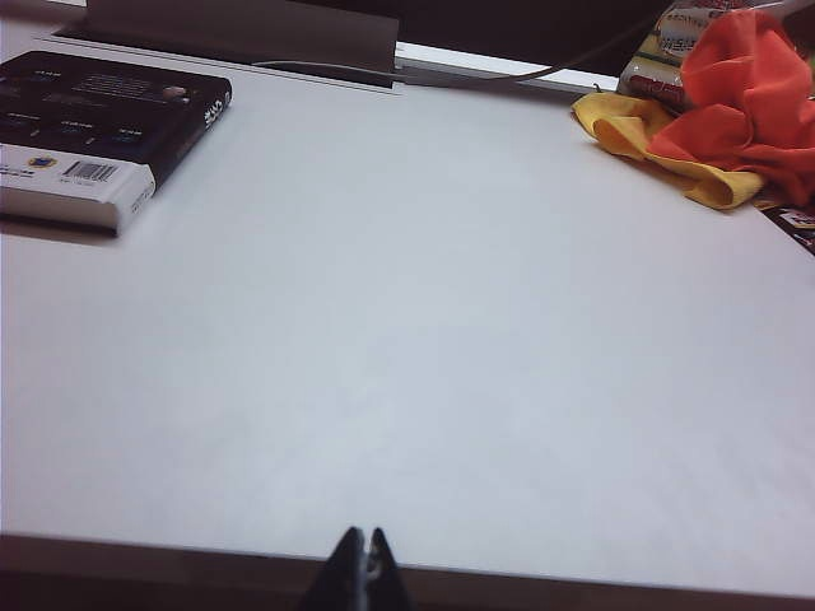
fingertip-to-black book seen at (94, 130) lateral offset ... 22.3 cm to the left
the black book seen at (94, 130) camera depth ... 40.8 cm
